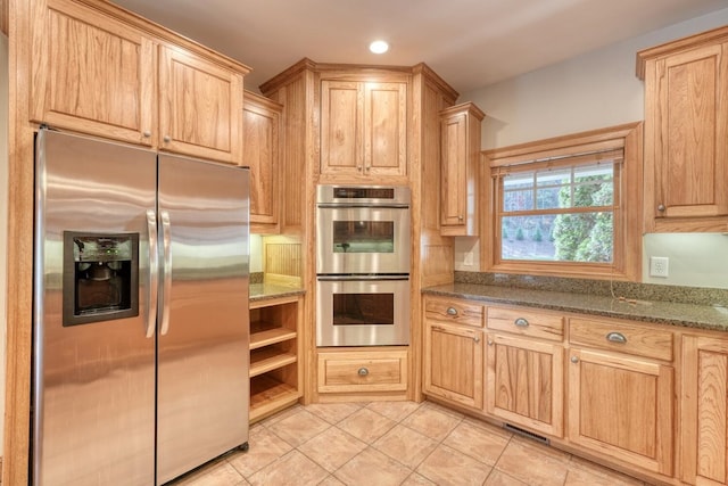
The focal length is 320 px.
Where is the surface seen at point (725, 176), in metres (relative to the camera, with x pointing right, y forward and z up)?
(1.84, 1.65, 0.34)

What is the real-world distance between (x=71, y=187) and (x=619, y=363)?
276 centimetres

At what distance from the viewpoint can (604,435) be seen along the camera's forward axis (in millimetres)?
1777

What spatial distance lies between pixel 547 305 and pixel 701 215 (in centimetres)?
88

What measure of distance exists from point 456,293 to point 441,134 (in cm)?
132

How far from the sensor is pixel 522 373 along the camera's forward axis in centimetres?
205

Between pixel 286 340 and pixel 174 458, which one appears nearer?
pixel 174 458

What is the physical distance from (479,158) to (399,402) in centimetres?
211

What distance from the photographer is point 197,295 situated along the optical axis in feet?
5.62

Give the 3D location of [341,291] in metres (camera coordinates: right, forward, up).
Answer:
(-0.17, 2.48, -0.38)

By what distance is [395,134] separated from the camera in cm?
253

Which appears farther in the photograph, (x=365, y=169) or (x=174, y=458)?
(x=365, y=169)

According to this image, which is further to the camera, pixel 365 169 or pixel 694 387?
pixel 365 169

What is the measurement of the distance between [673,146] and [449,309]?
1.60 m

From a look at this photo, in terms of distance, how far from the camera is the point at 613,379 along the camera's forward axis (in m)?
1.75

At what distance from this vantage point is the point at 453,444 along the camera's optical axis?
2029mm

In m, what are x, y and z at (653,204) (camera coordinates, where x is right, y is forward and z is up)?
(1.64, 1.84, 0.22)

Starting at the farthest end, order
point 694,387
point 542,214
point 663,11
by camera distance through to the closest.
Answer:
point 542,214
point 663,11
point 694,387

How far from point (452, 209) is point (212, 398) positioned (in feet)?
6.96

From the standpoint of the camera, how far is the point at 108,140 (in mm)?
1548

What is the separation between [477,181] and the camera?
275cm

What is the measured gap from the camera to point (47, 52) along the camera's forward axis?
53.8 inches

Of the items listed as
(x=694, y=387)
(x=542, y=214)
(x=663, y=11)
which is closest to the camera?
(x=694, y=387)
